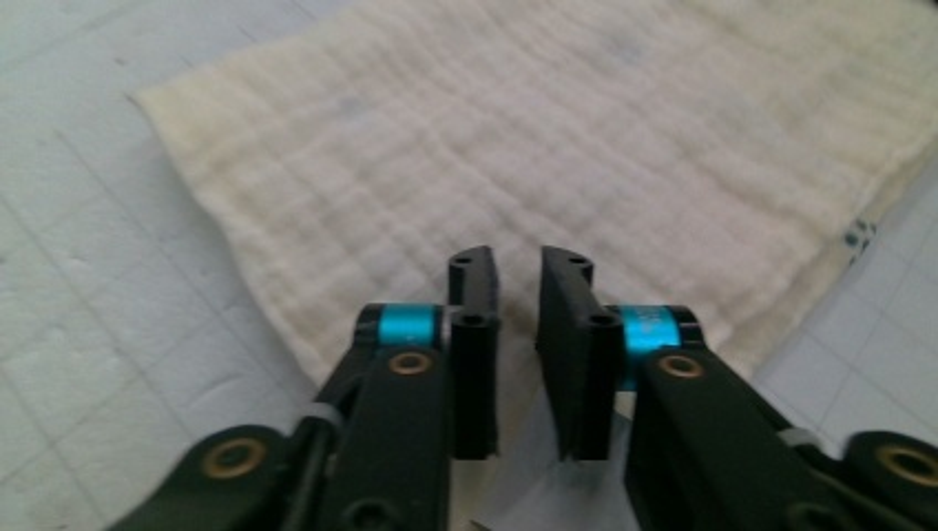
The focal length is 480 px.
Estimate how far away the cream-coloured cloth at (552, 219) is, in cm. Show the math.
True size ≈ 18.5 cm
Edges: (217, 219), (877, 219)
Size in the image = 877 − 217 = 660 px
Depth = focal length × true size ÷ size in the image = 480 × 18.5 ÷ 660 = 13.5 cm
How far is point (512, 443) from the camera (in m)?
0.106
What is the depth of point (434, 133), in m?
0.139
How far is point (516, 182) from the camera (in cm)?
13.4
